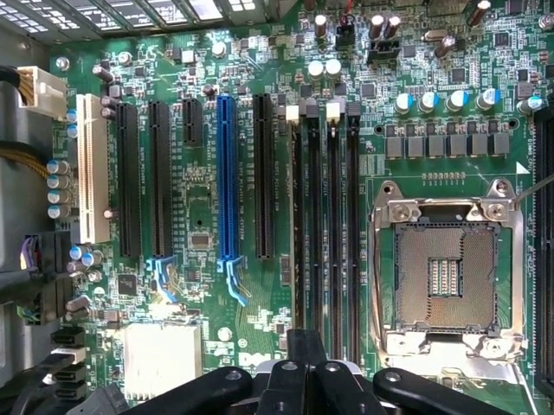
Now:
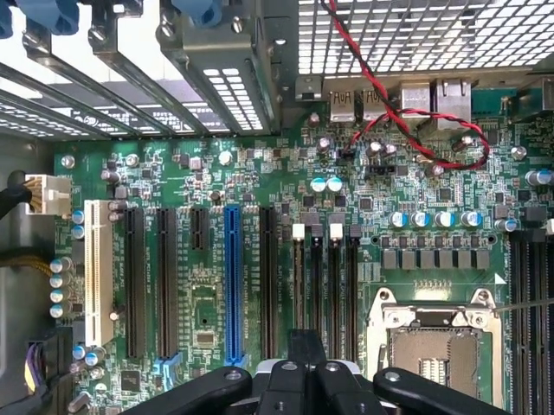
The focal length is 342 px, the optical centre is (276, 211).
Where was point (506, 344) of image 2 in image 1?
[529, 241]
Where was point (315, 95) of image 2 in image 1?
out of view
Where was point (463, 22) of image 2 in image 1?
out of view
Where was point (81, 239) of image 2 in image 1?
[76, 137]
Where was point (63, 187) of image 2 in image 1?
[57, 85]
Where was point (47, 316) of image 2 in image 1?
[45, 218]
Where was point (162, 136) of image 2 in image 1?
[154, 30]
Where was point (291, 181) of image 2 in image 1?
[287, 70]
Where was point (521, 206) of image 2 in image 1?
[549, 83]
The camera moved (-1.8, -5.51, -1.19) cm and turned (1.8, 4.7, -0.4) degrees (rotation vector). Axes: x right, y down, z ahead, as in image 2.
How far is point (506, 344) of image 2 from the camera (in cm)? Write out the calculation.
Match in image 1: (529, 241)
Lens distortion: small
Without the rotation = (529, 241) rotated by (-1.8, -4.7, 0.4) degrees = (488, 252)
Disparity in y = 252 - 344 = -92 px
Pixels from centre = 252 - 211 = 41 px
Depth = (focal length * move down - pixels from centre * move ahead) / disparity = (342 * (-5.51) - 41 * (-1.19)) / (-92) = (-1884.42 - (-48.79)) / (-92) = -1835.63 / (-92) = 20.0 cm
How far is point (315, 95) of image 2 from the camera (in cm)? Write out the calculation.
Match in image 1: out of view, so can't triangulate
Depth by eye: about 17.7 cm
